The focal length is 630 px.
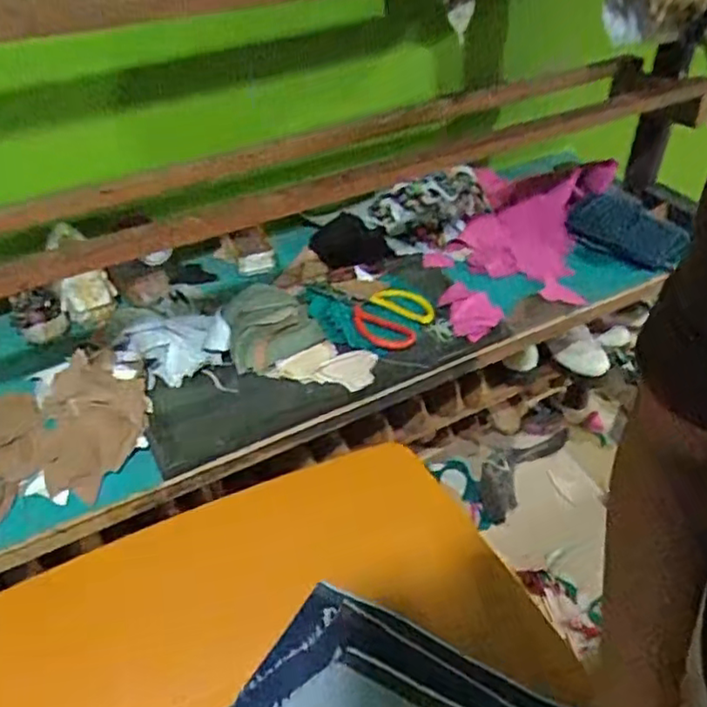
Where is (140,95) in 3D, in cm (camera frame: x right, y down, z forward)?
(-33.9, -41.1, 100.8)

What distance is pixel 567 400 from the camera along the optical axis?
1609 mm

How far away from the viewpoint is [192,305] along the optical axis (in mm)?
983

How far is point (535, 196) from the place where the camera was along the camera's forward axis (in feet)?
3.747

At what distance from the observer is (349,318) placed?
92.2 centimetres

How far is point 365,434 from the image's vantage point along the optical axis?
102.4cm

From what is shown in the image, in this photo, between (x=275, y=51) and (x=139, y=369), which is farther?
(x=275, y=51)

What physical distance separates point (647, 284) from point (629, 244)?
0.303 feet

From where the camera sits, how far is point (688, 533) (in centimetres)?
41.1

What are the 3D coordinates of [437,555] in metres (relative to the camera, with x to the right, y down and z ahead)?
(0.079, 0.190, 0.594)

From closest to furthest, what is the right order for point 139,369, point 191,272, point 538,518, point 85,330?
point 139,369, point 85,330, point 191,272, point 538,518

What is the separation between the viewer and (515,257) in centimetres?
108.6

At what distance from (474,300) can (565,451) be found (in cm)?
62.5

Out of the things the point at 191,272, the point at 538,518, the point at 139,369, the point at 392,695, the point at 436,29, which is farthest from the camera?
the point at 538,518

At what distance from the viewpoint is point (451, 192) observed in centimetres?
108.5

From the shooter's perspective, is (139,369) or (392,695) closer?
(392,695)

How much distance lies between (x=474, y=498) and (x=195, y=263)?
32.13 inches

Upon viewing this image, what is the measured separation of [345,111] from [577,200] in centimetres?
44.2

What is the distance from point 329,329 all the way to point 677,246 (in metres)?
0.607

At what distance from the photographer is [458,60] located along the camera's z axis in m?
1.226

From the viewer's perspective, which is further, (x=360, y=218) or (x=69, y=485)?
(x=360, y=218)

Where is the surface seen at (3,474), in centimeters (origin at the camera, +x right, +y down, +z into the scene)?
(-42.2, 14.5, 76.1)

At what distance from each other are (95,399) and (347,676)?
0.493 metres
